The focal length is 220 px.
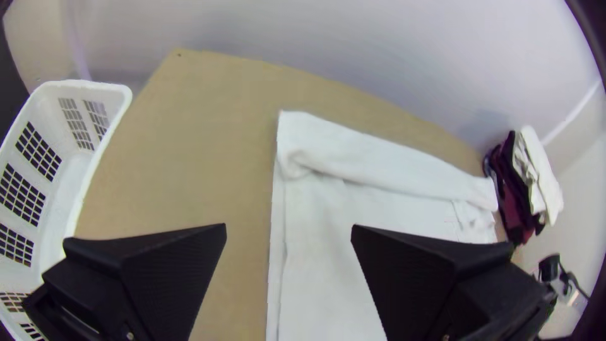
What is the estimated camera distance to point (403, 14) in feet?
1.015

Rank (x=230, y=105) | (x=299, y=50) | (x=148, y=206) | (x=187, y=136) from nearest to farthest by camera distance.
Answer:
(x=148, y=206) < (x=187, y=136) < (x=230, y=105) < (x=299, y=50)

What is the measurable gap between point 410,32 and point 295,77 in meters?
0.283

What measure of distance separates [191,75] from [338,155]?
0.296 meters

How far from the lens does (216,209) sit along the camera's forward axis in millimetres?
252

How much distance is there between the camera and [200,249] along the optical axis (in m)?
0.078

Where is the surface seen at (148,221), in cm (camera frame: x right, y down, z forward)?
(-16.8, 5.6, 22.1)

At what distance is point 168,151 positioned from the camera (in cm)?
26.9

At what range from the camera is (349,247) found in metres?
0.269

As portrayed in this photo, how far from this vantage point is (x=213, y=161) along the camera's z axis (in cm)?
28.0

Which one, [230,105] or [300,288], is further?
[230,105]

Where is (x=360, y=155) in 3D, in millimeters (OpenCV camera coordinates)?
(121, -32, 346)

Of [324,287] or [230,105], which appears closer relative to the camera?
[324,287]

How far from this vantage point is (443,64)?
0.383 m

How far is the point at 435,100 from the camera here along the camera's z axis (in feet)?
1.576

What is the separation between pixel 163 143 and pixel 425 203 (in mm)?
449

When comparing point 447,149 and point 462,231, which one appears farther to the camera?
point 447,149

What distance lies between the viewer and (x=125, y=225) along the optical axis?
0.209 metres

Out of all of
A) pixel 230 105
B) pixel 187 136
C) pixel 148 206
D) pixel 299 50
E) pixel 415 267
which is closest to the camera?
pixel 415 267

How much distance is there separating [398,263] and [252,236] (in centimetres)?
20.3

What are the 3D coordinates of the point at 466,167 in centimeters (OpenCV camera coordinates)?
(49.6, -2.0, 45.3)

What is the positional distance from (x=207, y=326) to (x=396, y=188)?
1.126ft

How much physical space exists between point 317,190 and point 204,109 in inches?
8.37
